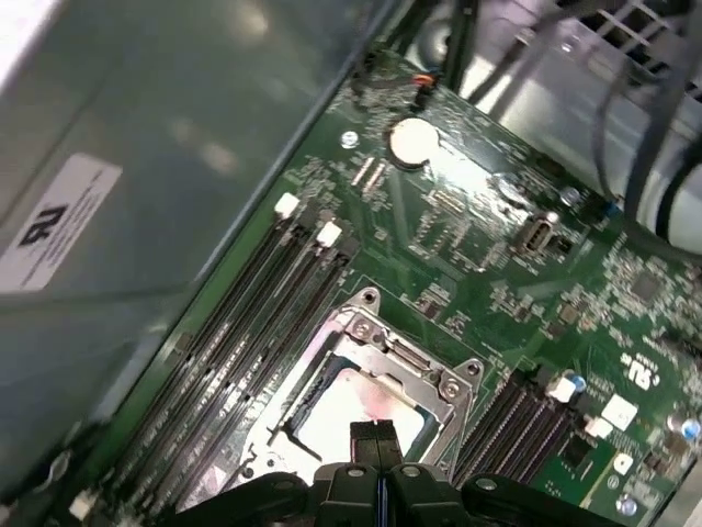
### Which is further into the scene, point column 669, row 190 or point column 233, row 198?
[A] point column 233, row 198
[B] point column 669, row 190
B

### am i right that point column 82, row 225 is further from camera than point column 116, row 426
[A] Yes
[B] No
B

### How far apart are point column 664, row 67 and point column 82, row 225 in real space, point to point?
[A] 23.6cm
[B] 11.4cm
[C] 5.5cm
[D] 48.9cm
A

### Give the depth of point column 670, row 316 relative to the camera.
[A] 39.4cm
[B] 19.4cm
B

### Give me the depth of point column 664, row 67.
[A] 28.9cm
[B] 19.3cm
[C] 43.3cm
[D] 65.0cm
B

### Guess how far point column 646, row 329 is from the lens.
[A] 19.4cm
[B] 33.5cm
A

### Between point column 233, row 198 and point column 670, row 316, how far is it?
[A] 35.1cm
[B] 19.7cm
[C] 11.1cm
[D] 62.5cm
B

